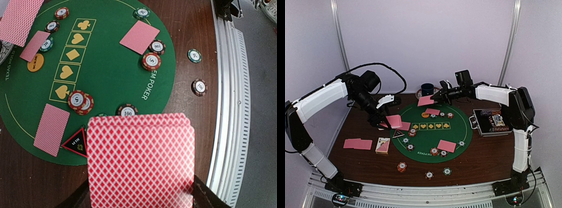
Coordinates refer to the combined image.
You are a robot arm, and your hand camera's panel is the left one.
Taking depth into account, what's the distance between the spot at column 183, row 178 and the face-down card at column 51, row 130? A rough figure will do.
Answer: approximately 283 mm
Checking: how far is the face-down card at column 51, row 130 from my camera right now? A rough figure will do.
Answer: approximately 263 mm
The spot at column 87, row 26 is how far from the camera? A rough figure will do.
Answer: approximately 311 mm
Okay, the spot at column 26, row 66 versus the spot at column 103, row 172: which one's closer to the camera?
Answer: the spot at column 103, row 172
